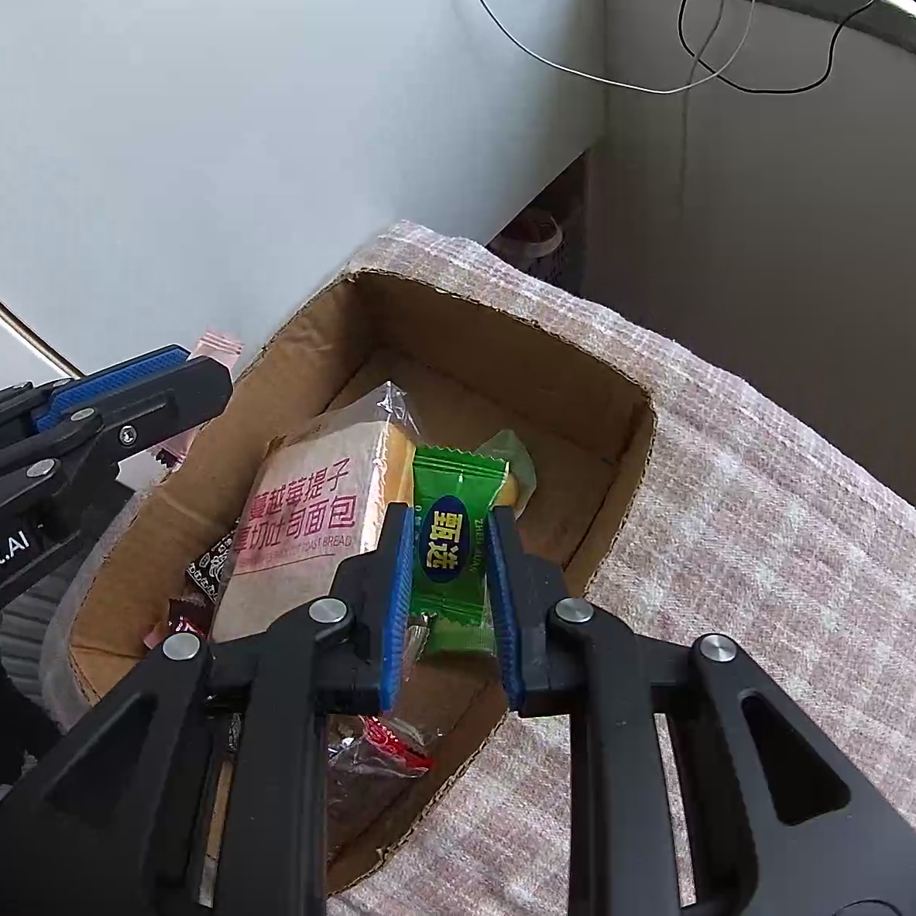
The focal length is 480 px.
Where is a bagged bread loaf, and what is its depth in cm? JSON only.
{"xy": [325, 488], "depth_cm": 17.5}
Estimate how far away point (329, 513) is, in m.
0.165
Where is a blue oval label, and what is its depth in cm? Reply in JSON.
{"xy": [446, 530], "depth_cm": 11.8}
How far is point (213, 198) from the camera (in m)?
0.228
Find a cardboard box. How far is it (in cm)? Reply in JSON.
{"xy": [476, 368], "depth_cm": 23.8}
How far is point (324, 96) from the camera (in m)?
0.244
